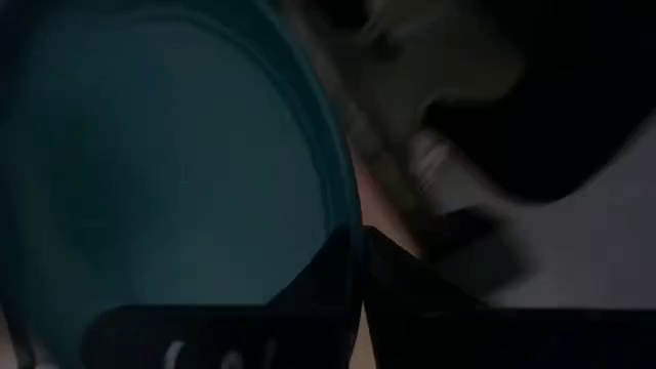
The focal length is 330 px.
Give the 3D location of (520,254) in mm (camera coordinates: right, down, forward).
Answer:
(83, 29, 145)

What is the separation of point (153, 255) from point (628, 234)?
20.6 cm

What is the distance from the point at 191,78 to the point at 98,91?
0.047 meters

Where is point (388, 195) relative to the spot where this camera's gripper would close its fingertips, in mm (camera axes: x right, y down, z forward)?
(16, -16, 38)

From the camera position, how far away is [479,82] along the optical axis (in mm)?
141

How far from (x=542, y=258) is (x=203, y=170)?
0.493ft

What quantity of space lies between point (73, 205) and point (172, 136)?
64mm

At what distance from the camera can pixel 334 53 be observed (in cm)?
14.5

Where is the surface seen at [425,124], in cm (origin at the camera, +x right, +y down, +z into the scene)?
(4.2, -2.7, 14.4)

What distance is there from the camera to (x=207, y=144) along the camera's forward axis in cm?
13.4

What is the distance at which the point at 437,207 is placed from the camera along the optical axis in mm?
147

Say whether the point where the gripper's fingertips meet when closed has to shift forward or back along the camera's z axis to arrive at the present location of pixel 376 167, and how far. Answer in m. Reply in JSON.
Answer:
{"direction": "forward", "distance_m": 0.038}

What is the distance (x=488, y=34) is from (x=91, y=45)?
16.9 centimetres

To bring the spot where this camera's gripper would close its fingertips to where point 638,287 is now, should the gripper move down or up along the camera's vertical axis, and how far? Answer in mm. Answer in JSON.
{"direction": "down", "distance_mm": 24}

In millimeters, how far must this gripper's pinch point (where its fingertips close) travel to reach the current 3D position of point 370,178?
46

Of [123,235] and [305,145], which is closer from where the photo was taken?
[305,145]

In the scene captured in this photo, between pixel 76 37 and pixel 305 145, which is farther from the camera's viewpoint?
pixel 76 37

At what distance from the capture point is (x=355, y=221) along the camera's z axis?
0.105 meters

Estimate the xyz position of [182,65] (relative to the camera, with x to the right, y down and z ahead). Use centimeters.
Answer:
(-5.9, -4.9, 13.2)

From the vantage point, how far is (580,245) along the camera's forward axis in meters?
0.142

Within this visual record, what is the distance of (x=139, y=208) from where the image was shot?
0.146m

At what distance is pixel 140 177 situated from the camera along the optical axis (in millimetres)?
145

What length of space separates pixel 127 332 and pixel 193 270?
116 millimetres

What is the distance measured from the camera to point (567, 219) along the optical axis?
0.142 meters
